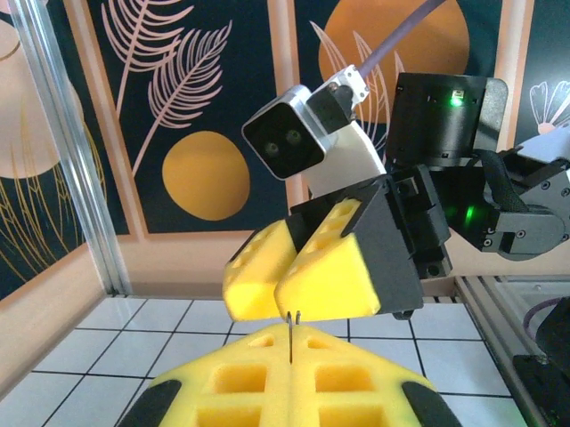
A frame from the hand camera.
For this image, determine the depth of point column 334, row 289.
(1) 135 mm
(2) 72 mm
(1)
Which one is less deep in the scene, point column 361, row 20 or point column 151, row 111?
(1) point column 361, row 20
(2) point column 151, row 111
(1)
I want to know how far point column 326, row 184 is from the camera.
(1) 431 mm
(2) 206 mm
(2)
